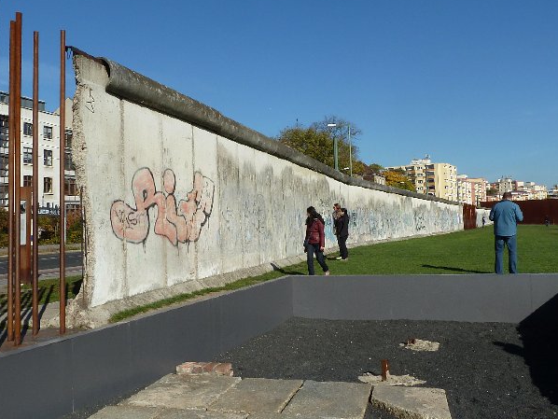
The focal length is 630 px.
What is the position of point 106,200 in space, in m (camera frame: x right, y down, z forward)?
(-1.87, -0.10, 6.77)

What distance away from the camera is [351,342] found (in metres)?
8.66

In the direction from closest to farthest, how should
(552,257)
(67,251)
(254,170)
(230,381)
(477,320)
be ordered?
(230,381)
(477,320)
(254,170)
(552,257)
(67,251)

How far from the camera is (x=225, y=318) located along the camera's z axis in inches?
314

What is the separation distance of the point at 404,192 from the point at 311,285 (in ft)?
80.1

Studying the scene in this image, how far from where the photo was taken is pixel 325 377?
6867mm

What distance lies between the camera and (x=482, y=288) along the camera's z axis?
9947mm

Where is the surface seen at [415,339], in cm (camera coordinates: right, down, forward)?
(185, 176, 857)

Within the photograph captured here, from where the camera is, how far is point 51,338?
5.25 meters

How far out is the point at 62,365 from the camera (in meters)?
5.04

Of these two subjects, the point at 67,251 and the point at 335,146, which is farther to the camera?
the point at 335,146

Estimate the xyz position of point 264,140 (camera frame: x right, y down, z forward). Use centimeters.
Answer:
(-29, -140, 1265)

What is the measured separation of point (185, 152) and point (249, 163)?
3184 millimetres

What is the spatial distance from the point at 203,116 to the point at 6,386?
5.60 m

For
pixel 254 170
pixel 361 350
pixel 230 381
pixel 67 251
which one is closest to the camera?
pixel 230 381

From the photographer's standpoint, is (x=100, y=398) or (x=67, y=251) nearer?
(x=100, y=398)

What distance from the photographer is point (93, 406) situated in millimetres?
5372

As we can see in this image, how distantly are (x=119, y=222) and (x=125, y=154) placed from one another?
81 centimetres

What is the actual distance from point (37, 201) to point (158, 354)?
1979mm

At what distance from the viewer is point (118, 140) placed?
279 inches

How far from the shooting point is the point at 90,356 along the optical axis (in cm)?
536

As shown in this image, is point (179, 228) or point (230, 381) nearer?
point (230, 381)

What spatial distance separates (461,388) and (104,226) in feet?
13.3
